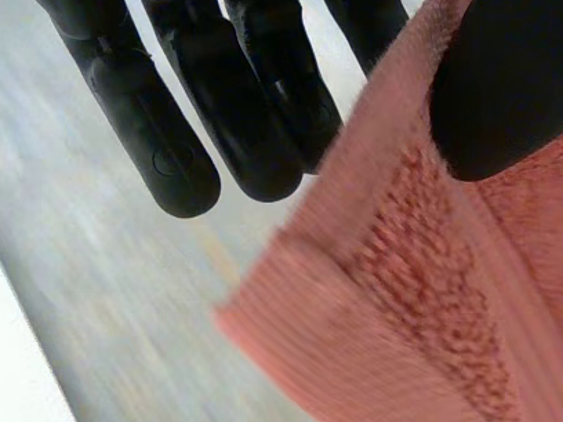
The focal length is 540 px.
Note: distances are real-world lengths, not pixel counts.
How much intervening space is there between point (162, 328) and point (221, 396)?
0.101m

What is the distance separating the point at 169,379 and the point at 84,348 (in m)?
0.111

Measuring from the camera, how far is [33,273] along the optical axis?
673mm

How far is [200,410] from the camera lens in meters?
0.566

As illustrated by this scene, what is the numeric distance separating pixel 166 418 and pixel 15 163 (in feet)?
1.280

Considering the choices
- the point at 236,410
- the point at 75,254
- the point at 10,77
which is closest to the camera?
the point at 236,410

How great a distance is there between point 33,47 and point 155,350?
47.4 centimetres

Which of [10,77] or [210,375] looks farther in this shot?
[10,77]

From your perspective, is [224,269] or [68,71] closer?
[224,269]

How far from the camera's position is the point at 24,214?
703 mm

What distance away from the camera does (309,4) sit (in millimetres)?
677

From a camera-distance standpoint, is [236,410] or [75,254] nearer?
[236,410]

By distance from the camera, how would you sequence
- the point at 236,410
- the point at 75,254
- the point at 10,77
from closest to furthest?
the point at 236,410, the point at 75,254, the point at 10,77

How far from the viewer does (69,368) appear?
62.2 cm

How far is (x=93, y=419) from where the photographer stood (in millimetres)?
596

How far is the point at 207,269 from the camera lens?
610mm

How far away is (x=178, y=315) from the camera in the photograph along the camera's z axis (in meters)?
0.604

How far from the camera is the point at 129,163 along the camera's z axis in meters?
0.681

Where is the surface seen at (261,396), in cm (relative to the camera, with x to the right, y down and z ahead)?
(-1.9, 18.8, 55.2)

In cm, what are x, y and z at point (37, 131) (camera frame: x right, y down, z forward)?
(-31.8, -10.4, 73.8)

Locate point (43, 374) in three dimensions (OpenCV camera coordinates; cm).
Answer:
(-25.6, 17.7, 61.0)

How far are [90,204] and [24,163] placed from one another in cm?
12.3

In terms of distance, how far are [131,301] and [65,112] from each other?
11.06 inches
